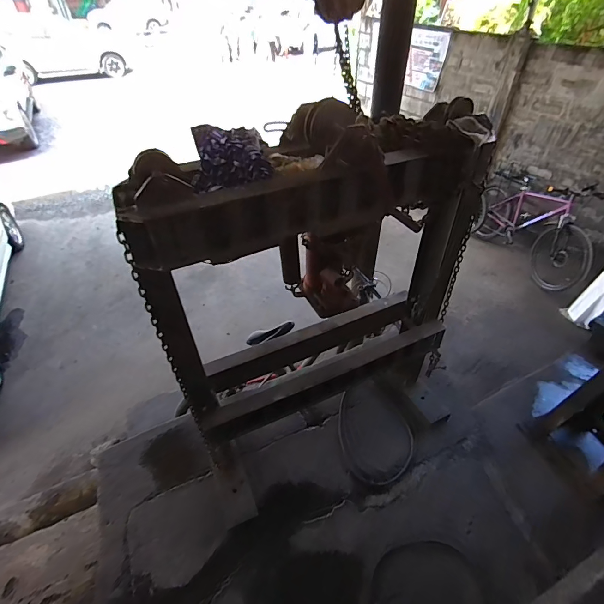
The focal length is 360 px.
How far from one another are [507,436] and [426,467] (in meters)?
0.427

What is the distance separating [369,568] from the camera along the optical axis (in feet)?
4.506

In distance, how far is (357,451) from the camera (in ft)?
5.642

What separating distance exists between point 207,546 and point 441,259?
1464 millimetres

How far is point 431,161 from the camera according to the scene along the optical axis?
0.941 metres

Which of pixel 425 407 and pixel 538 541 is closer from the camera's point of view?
pixel 538 541

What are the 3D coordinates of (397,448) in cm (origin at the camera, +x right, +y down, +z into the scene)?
(46.7, 71.6, 174.1)

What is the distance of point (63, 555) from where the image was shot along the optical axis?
5.906ft

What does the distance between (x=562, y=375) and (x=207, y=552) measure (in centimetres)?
215.7

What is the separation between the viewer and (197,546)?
56.22 inches

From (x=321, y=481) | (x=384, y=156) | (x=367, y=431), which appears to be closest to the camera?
(x=384, y=156)

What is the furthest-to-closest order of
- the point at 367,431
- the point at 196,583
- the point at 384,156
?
1. the point at 367,431
2. the point at 196,583
3. the point at 384,156

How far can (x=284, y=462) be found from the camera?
5.514 ft

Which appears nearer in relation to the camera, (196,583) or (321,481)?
(196,583)

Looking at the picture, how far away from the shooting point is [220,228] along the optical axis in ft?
2.615

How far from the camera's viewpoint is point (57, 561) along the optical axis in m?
1.780

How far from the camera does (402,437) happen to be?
5.830 feet

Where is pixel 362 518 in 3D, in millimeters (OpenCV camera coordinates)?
(255, 917, 1505)

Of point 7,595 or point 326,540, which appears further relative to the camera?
point 7,595

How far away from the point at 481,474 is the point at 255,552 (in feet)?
3.472

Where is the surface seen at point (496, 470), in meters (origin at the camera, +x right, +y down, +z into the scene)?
(0.896, 0.775, 1.637)

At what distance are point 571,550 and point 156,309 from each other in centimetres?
180.0

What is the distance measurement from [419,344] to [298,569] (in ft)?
3.325
